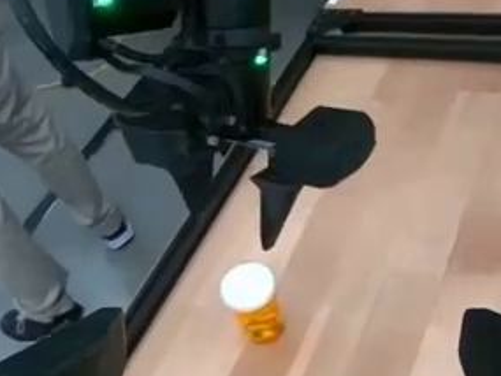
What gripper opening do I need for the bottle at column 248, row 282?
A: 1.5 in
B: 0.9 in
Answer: A
